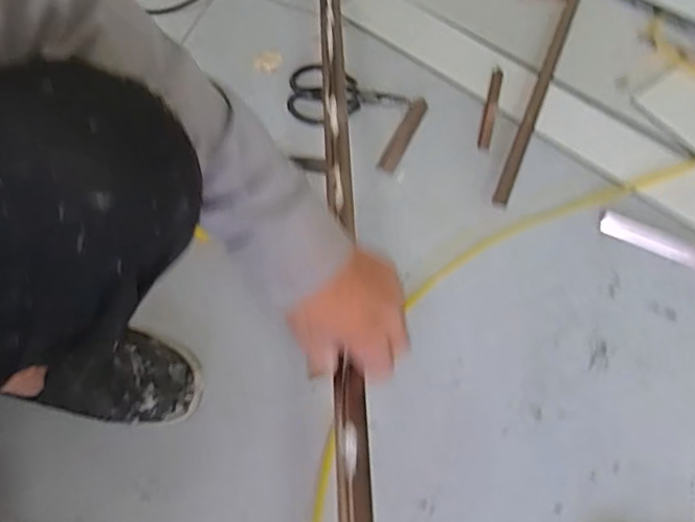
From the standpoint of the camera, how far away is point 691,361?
68.6cm

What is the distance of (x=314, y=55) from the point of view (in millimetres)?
853

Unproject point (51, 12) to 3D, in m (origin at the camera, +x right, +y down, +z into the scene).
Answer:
(-0.152, -0.128, 0.295)

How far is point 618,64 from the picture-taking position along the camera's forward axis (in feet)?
2.817

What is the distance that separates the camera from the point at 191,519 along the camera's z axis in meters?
0.583

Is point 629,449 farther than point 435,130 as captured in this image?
No

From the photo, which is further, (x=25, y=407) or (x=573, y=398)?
(x=573, y=398)

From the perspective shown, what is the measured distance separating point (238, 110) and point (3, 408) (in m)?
0.431

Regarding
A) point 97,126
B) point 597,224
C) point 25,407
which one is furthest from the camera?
point 597,224

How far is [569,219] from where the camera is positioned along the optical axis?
30.15 inches

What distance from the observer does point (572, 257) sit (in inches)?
29.21

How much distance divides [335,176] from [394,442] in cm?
29.0

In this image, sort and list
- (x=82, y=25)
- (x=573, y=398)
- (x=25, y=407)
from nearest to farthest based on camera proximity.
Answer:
1. (x=82, y=25)
2. (x=25, y=407)
3. (x=573, y=398)

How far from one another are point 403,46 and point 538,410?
53.5 cm

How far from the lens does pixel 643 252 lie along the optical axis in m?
0.752

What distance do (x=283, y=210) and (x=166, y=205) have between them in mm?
120

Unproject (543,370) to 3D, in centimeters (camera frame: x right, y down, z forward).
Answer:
(21.9, 12.3, 67.6)

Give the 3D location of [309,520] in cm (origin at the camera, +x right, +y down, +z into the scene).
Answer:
(-3.9, 26.0, 58.9)

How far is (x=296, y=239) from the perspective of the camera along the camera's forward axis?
1.266ft

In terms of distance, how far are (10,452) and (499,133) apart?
69.1 centimetres

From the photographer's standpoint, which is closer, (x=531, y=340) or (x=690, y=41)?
(x=531, y=340)

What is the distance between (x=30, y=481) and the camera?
0.574 m

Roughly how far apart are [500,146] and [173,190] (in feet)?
1.968
